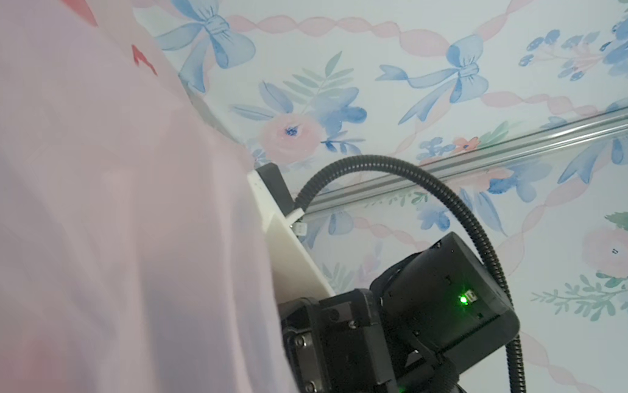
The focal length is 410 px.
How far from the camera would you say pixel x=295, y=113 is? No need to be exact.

roughly 758 millimeters

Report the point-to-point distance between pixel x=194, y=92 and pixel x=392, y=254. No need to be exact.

roughly 524 millimeters

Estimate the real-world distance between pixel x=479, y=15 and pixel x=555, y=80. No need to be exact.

roughly 229 millimeters

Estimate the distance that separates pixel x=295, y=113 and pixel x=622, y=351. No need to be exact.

roughly 677 millimeters

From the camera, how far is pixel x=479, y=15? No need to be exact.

roughly 649 millimeters

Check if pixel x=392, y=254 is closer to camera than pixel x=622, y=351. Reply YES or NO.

NO

